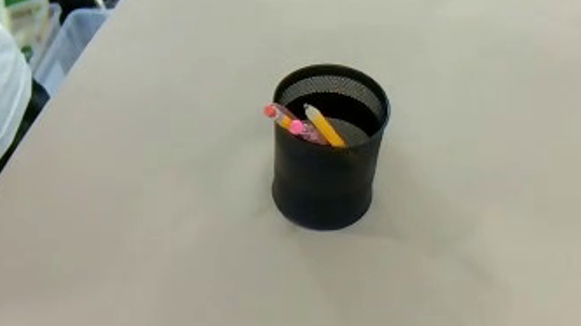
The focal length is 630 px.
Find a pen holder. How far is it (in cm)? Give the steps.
Position in the image: (321, 182)
Edges: (329, 229), (332, 65)
Span in the image = √((332 − 329)² + (229 − 65)²) = 164 px
Physical span ≈ 12.6 cm
Distance = focal length × physical span / span in the image = 630 × 12.6 / 164 = 48.4 cm
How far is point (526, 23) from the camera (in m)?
0.64
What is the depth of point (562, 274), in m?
0.47
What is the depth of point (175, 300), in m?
0.47
